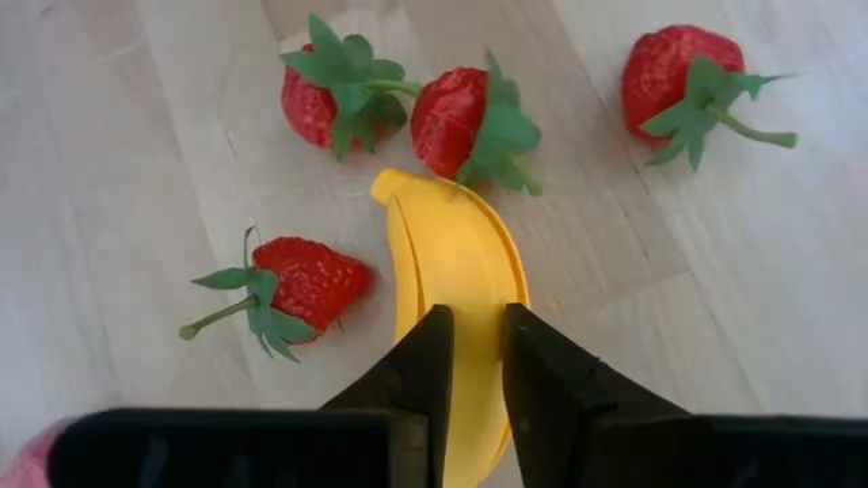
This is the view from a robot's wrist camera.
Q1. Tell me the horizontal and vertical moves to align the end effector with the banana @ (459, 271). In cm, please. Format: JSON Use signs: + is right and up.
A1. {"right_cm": -1, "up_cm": 2}

